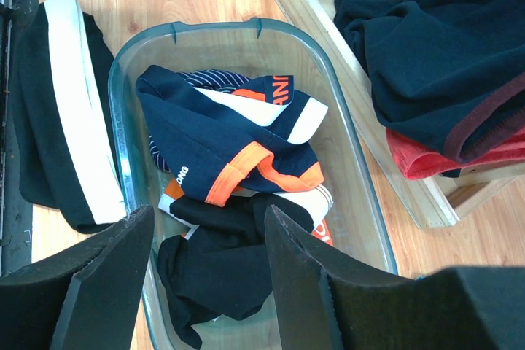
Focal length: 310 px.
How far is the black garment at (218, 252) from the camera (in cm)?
28.6
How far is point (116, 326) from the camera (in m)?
0.10
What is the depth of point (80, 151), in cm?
34.0
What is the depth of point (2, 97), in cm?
36.2
